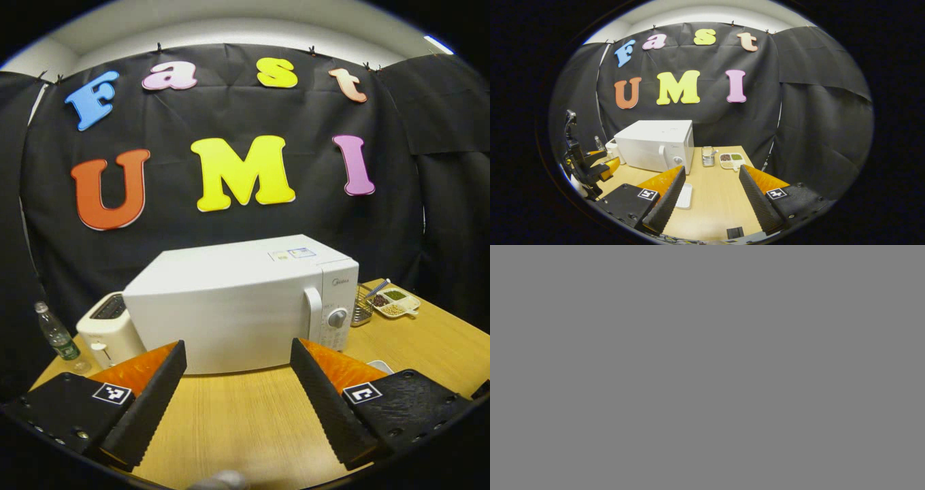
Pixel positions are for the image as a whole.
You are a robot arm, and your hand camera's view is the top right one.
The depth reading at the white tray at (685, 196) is 0.366 m.
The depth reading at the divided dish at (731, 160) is 0.650 m.
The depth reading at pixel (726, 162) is 0.624 m.
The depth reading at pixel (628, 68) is 0.659 m.
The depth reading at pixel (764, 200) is 0.060 m.
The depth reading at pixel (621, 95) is 0.734 m.
